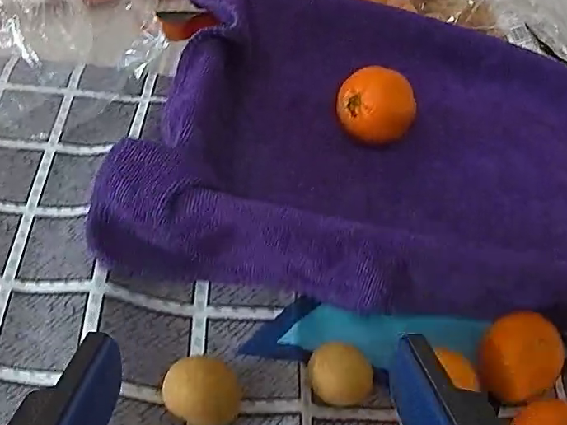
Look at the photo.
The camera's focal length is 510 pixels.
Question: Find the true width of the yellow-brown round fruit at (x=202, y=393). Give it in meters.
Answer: 0.027 meters

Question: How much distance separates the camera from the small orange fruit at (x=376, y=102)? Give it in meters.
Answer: 0.247 meters

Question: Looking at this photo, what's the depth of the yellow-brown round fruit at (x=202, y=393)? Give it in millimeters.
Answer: 159 millimeters

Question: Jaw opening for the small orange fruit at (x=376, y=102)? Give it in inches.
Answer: 1.6 inches

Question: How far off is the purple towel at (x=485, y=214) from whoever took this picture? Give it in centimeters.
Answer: 25.4 centimeters

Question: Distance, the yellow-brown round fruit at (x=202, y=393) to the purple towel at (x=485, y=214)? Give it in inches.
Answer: 7.1 inches

